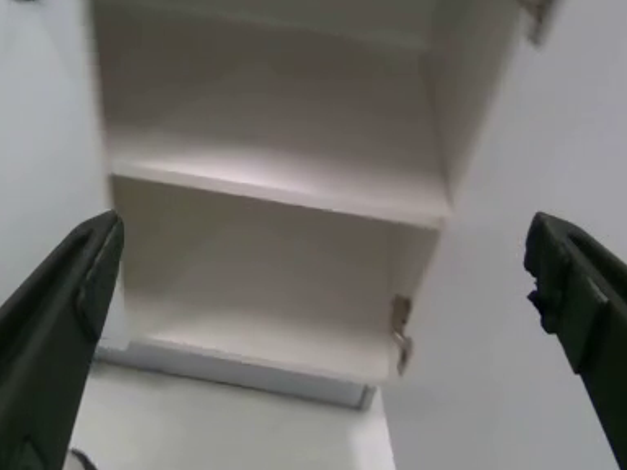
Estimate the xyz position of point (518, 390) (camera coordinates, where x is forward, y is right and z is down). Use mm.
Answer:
(395, 149, 115)

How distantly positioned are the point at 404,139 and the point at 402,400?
0.323m

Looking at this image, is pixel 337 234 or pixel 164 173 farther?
pixel 337 234

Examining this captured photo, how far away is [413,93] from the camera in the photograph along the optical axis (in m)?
0.768

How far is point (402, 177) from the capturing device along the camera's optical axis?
60.4 centimetres

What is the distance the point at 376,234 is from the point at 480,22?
41.7cm

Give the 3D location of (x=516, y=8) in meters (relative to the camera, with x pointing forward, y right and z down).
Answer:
(0.450, 0.167, -0.187)

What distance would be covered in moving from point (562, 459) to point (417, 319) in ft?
0.982

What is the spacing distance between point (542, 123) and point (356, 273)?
48.3 cm

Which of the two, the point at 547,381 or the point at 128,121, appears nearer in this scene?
the point at 547,381

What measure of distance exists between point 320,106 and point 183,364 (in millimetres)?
439

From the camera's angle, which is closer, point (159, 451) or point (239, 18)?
point (159, 451)

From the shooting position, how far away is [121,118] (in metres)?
0.623

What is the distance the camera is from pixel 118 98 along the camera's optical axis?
660 mm

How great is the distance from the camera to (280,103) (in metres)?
0.702

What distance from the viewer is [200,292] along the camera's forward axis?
0.789m

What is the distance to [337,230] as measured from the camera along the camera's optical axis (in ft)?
2.956

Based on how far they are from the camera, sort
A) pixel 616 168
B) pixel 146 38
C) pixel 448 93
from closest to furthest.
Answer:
pixel 616 168 → pixel 448 93 → pixel 146 38

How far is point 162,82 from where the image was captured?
711 millimetres

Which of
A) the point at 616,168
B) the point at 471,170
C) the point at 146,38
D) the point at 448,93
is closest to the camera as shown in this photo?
the point at 616,168

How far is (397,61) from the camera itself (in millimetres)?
851

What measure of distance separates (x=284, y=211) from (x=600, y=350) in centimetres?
82.3

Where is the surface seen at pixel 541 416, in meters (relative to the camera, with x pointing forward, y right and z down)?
(0.364, 0.153, 0.123)
